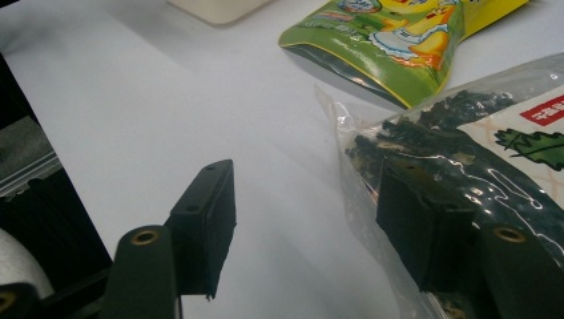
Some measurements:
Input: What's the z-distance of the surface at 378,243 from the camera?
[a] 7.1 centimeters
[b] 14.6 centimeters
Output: b
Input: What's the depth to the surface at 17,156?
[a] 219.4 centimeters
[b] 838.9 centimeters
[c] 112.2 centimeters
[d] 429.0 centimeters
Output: c
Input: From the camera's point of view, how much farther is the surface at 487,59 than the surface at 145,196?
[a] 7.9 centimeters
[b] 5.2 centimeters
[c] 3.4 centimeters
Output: c
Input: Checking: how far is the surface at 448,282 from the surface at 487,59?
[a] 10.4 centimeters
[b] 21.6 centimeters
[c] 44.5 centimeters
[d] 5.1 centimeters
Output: b
